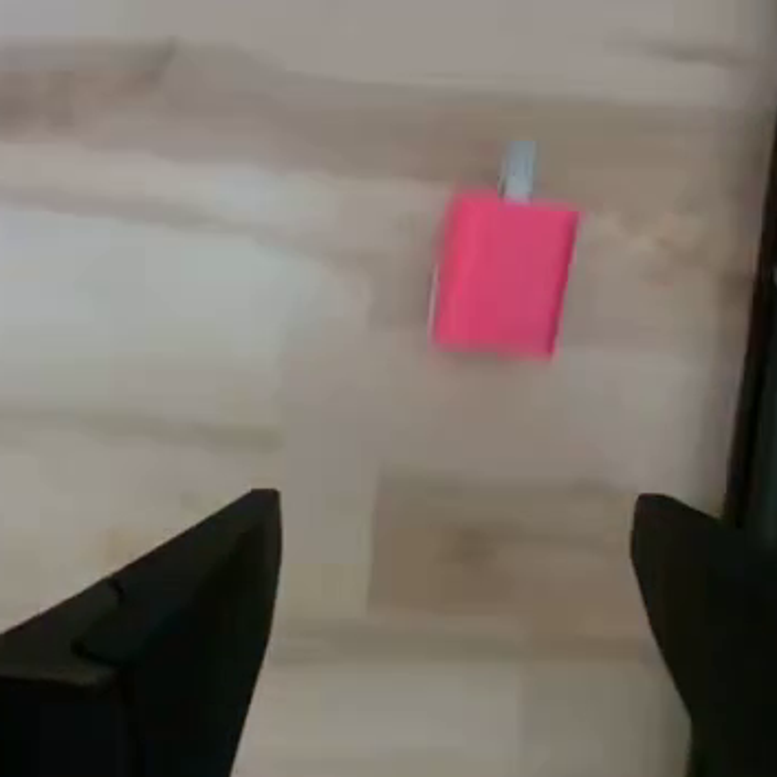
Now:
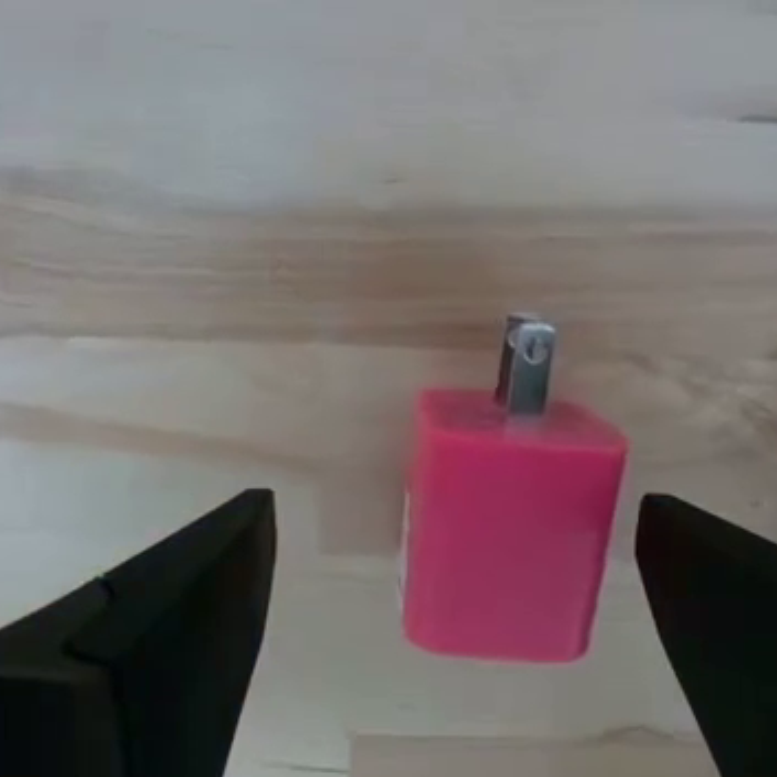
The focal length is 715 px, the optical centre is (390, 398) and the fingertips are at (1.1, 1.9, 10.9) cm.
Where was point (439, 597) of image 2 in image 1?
[460, 307]
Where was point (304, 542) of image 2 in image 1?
[361, 318]
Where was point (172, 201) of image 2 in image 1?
[294, 76]
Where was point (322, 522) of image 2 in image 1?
[373, 305]
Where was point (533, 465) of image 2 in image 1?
[522, 218]
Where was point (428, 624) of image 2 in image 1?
[451, 325]
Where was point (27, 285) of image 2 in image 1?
[196, 125]
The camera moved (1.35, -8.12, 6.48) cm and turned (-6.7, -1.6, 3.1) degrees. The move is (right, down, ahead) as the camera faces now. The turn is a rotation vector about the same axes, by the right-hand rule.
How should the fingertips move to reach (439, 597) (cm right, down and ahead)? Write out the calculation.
Match in image 1: (460, 307)
Lens distortion: small
Without the rotation = (460, 307) rotated by (6.7, 1.6, -3.1) degrees = (475, 216)
Shift in y = 216 - 597 = -381 px
Pixels from centre = 216 - 398 = -182 px
Depth = (focal length * move down - pixels from centre * move ahead) / shift = (715 * (-8.12) - (-182) * 6.48) / (-381) = (-5805.8 - (-1179.36)) / (-381) = -4626.44 / (-381) = 12.1 cm
Right of the camera = (x - centre x) * depth / focal length = (439 - 390) * 12.1 / 715 = 0.8 cm
Down from the camera = (y - centre y) * depth / focal length = (597 - 398) * 12.1 / 715 = 3.4 cm
From the fingertips = (right, down, depth) - fingertips = (0.8, 3.4, 12.1) - (1.1, 1.9, 10.9) = (-0.3, 1.5, 1.2) cm
Would closing now pinch that exact spot? no
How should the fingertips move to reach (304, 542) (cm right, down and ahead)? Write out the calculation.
Match in image 1: (361, 318)
Lens distortion: small
Without the rotation = (361, 318) rotated by (6.7, 1.6, -3.1) degrees = (374, 233)
Shift in y = 233 - 542 = -309 px
Pixels from centre = 233 - 398 = -165 px
Depth = (focal length * move down - pixels from centre * move ahead) / shift = (715 * (-8.12) - (-165) * 6.48) / (-309) = (-5805.8 - (-1069.2)) / (-309) = -4736.6 / (-309) = 15.3 cm
Right of the camera = (x - centre x) * depth / focal length = (304 - 390) * 15.3 / 715 = -1.8 cm
Down from the camera = (y - centre y) * depth / focal length = (542 - 398) * 15.3 / 715 = 3.1 cm
From the fingertips = (right, down, depth) - fingertips = (-1.8, 3.1, 15.3) - (1.1, 1.9, 10.9) = (-2.9, 1.2, 4.4) cm
Would closing now pinch that exact spot? no
